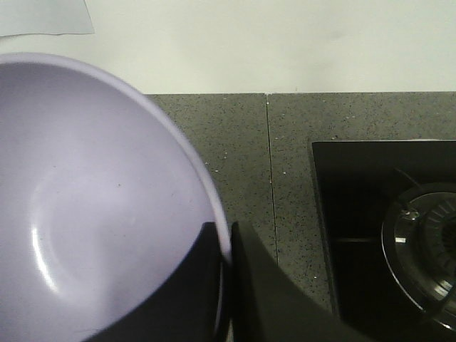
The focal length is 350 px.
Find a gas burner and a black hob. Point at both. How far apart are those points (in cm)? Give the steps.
Gas burner: pixel (418, 231), depth ≈ 39.4 cm
Black hob: pixel (387, 194), depth ≈ 44.1 cm
Offset across the image ≈ 3.8 cm
Depth offset = 44.1 - 39.4 = 4.7 cm
Straight-line distance = sqrt(offset across the image^2 + depth offset^2) = sqrt(3.8^2 + 4.7^2) = 6.0 cm
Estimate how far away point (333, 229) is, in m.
0.419
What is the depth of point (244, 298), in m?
0.078
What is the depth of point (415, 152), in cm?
47.8
